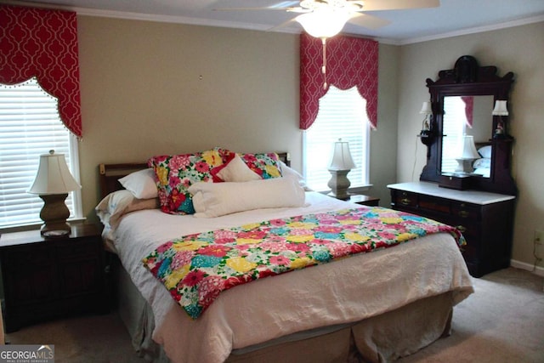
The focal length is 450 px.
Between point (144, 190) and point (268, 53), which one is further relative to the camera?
point (268, 53)

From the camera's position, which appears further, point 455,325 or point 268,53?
point 268,53

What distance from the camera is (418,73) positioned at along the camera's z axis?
5.16m

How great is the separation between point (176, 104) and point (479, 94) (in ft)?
9.66

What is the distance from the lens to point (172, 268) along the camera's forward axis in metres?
2.35

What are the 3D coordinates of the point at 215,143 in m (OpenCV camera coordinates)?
(-0.54, -0.36, 4.30)

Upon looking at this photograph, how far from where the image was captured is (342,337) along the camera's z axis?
2.57 meters

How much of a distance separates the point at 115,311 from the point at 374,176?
3.27 metres

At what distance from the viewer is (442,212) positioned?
173 inches

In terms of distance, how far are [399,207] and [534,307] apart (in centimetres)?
164

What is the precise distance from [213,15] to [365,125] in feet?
7.23

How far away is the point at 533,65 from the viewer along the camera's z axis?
410 cm

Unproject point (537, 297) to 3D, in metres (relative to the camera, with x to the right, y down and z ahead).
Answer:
(2.16, 0.95, 3.69)

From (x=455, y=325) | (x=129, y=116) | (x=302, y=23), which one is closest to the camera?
(x=302, y=23)

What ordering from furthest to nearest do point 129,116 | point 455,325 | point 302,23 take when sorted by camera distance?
point 129,116 → point 455,325 → point 302,23

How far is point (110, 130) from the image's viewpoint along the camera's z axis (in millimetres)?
3824

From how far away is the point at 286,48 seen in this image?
15.0 ft

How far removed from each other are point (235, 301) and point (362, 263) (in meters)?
0.81

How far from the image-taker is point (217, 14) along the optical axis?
153 inches

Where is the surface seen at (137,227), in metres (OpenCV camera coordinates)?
(-0.93, 0.32, 3.12)

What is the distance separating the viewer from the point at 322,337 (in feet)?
8.16

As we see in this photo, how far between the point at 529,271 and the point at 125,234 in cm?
363

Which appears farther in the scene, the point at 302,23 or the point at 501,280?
the point at 501,280
